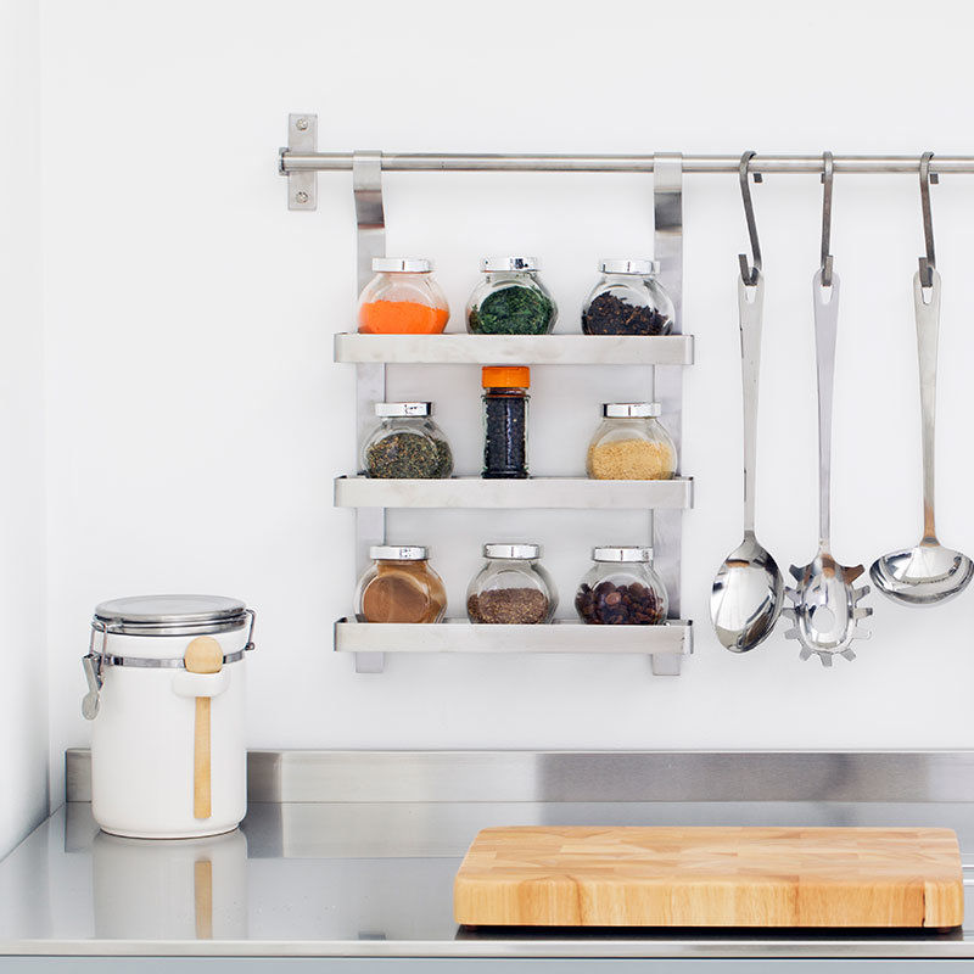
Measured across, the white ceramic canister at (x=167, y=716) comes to 0.12 m.
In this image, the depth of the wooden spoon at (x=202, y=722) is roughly 1.66 m.
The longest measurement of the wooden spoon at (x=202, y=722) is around 0.14 m.
